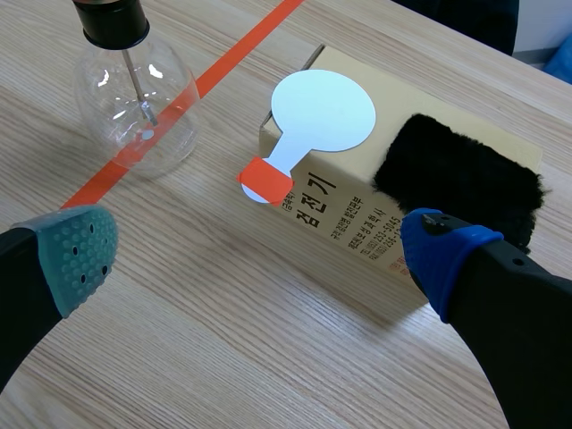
How far away does the paddle at [317, 117] sit from the point where this was shot? [centimeters] No need to be exact.
Answer: Approximately 23 cm.
What's the camera depth reading for the point at [333, 367]? [centimeters] No need to be exact.
Answer: Approximately 26 cm.
Could you estimate how far the point at [186, 76] is from the camera? [centimeters] No need to be exact.
Answer: Approximately 27 cm.
what is distance between the paddle at [317, 117] and the point at [186, 76]
[centimeters] No need to be exact.
Answer: Approximately 12 cm.
Please compare the point at [30, 286] and the point at [329, 20] and say which is nearer to the camera.
Answer: The point at [30, 286].
Depth to the point at [69, 368], please. [centimeters] No need to be exact.
Answer: Approximately 24 cm.
distance camera the point at [128, 284]
[centimeters] No need to be exact.
Answer: Approximately 27 cm.
